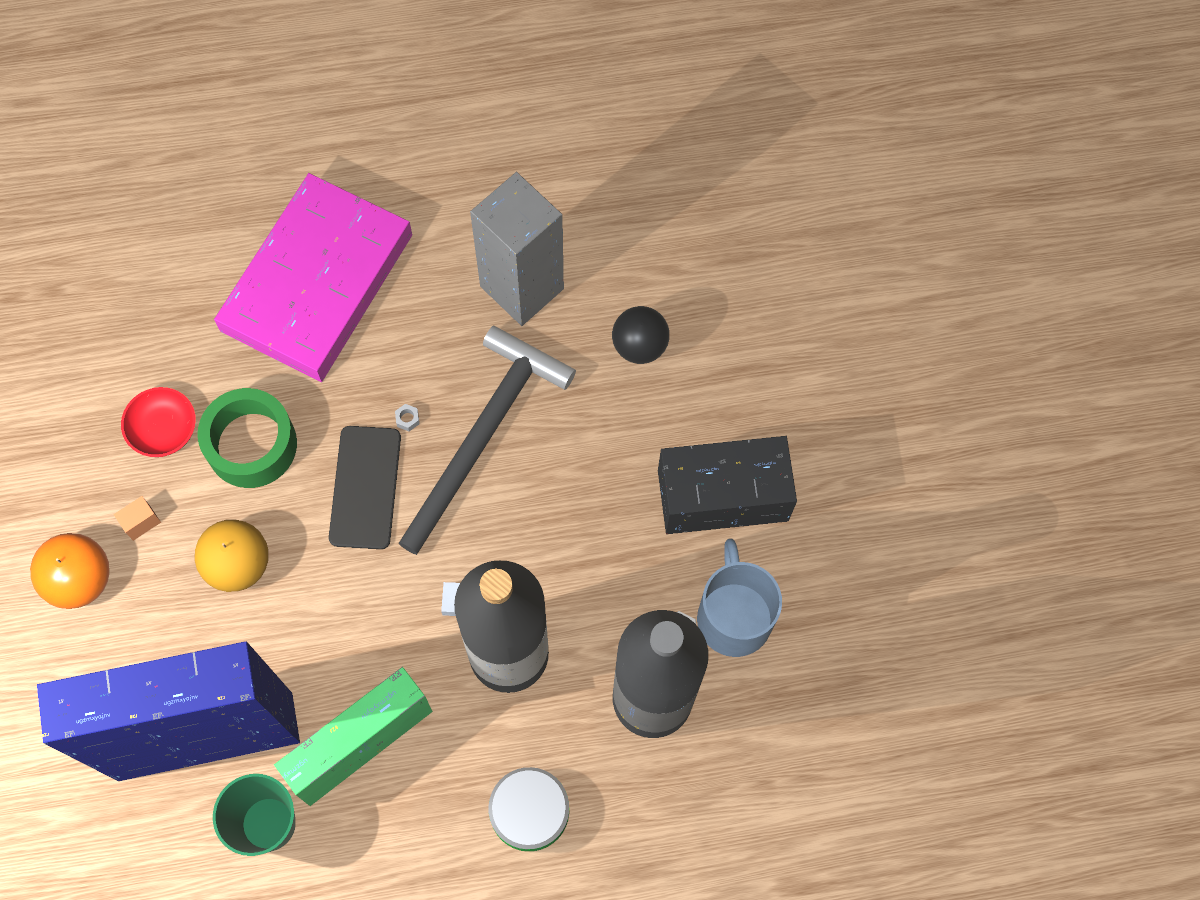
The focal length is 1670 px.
- The box at (519, 248) to the bottle at (503, 625), how far? Tell me briefly.
- It's about 0.43 metres.
- Find the distance between the nut at (403, 411) and the camera. Tell me briefly.
- Roughly 1.92 metres.
- please estimate depth for point (297, 138)
Tell me briefly.
- Point (297, 138) sits about 2.05 metres away.
